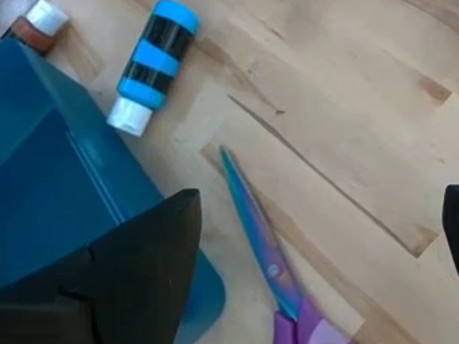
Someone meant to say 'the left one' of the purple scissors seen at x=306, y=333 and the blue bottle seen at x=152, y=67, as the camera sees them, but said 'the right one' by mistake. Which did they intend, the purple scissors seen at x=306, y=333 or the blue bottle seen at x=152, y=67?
the blue bottle

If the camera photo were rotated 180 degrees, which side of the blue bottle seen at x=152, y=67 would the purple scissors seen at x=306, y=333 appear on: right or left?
left

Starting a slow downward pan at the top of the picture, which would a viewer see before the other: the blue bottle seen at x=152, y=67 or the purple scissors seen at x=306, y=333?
the blue bottle

